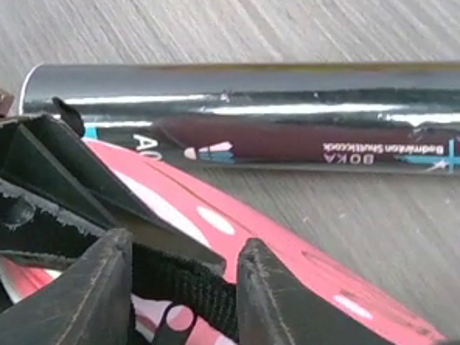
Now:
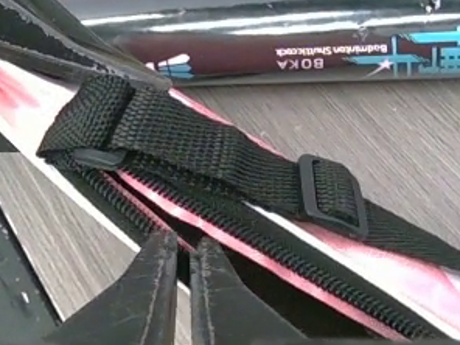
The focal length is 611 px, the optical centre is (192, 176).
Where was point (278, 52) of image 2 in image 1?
[326, 146]
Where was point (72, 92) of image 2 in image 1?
hidden
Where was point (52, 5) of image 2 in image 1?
[88, 167]
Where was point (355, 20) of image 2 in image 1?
[410, 117]
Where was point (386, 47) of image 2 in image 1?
[442, 149]
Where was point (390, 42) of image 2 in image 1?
[447, 145]
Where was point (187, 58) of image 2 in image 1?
[229, 146]
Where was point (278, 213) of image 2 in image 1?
out of view
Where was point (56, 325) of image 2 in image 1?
on the gripper
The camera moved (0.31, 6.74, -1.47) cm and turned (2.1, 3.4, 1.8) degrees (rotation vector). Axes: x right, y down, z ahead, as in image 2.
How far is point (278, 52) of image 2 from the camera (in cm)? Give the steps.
In image 1: (326, 146)
Lens distortion: small
With the camera's turn undone = (326, 146) rotated by (-2.1, -3.4, -1.8) degrees = (288, 165)
Shift in y = 165 - 52 = 113 px
Pixels from centre = 165 - 176 = -11 px
Depth = (focal length * move down - pixels from centre * move ahead) / shift = (611 * 6.74 - (-11) * (-1.47)) / 113 = (4118.14 - 16.17) / 113 = 4101.97 / 113 = 36.3 cm
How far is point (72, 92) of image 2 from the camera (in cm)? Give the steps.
In image 1: hidden, so can't triangulate
Depth ~ 17.4 cm
